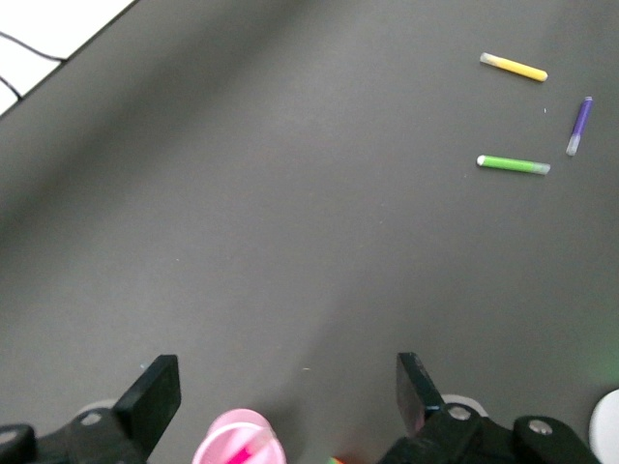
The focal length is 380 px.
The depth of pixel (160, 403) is 132 mm.
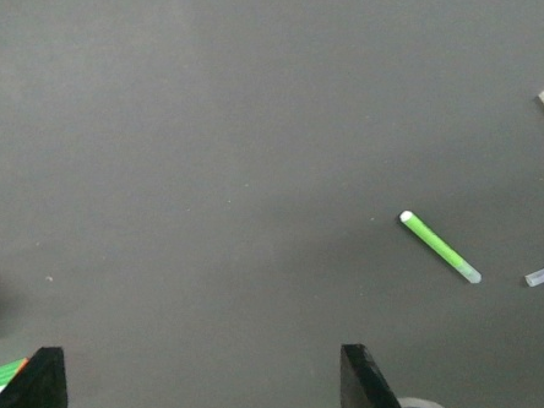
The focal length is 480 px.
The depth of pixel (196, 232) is 569 mm.
